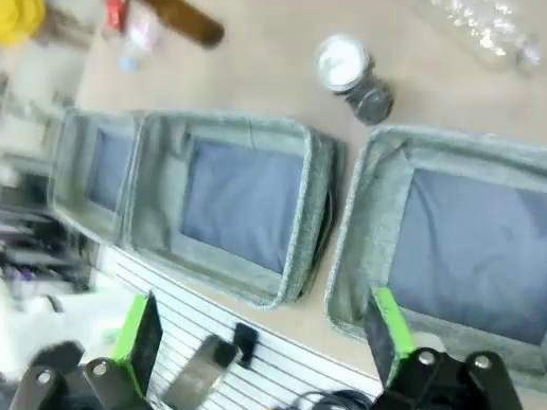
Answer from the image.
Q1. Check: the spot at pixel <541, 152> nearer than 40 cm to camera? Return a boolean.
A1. True

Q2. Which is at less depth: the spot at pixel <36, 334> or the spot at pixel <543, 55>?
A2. The spot at pixel <543, 55>, it seems.

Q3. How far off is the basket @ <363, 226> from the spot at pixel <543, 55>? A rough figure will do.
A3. About 31 cm.

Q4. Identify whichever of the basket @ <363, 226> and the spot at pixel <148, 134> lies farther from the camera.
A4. The spot at pixel <148, 134>, by depth.

